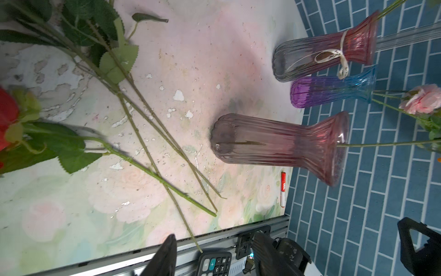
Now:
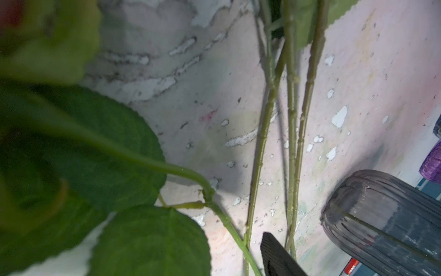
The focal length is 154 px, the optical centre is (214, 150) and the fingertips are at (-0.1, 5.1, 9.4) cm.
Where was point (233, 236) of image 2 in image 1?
[147, 172]
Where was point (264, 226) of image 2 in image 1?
[167, 164]
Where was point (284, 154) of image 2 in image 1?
[153, 122]
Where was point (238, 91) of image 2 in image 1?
[105, 103]
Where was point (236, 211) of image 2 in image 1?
[140, 158]
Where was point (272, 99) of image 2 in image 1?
[123, 101]
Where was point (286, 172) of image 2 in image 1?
[161, 131]
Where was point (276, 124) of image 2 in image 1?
[136, 110]
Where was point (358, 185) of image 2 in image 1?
[226, 126]
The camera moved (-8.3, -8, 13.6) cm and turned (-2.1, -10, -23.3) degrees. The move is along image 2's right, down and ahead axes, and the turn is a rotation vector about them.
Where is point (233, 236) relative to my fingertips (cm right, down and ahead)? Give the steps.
In image 1: (147, 172)
Lens distortion: small
Without the rotation = (147, 172) rotated by (2.1, 10, 23.3) degrees = (175, 144)
Parallax in y = 144 − 236 = -92 px
Pixels from centre = 144 − 150 = -6 px
Depth = (focal length × move down − pixels from centre × move ahead) ÷ parallax = (154 × (-8) − (-6) × 13.6) ÷ (-92) = (-1232 − (-81.6)) ÷ (-92) = -1150.4 ÷ (-92) = 12.5 cm
Right of the camera ≈ 1.6 cm
Down from the camera ≈ 6.5 cm
Offset = (right, down, depth) − fingertips = (1.6, 6.5, 12.5) − (-0.1, 5.1, 9.4) = (1.7, 1.4, 3.1) cm
Between the fingers? no
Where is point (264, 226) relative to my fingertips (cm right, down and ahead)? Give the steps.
In image 1: (167, 164)
Lens distortion: small
Without the rotation = (167, 164) rotated by (2.1, 10, 23.3) degrees = (194, 144)
Parallax in y = 144 − 226 = -82 px
Pixels from centre = 144 − 150 = -6 px
Depth = (focal length × move down − pixels from centre × move ahead) ÷ parallax = (154 × (-8) − (-6) × 13.6) ÷ (-82) = (-1232 − (-81.6)) ÷ (-82) = -1150.4 ÷ (-82) = 14.0 cm
Right of the camera ≈ 4.6 cm
Down from the camera ≈ 6.4 cm
Offset = (right, down, depth) − fingertips = (4.6, 6.4, 14.0) − (-0.1, 5.1, 9.4) = (4.7, 1.3, 4.6) cm
Between the fingers? no
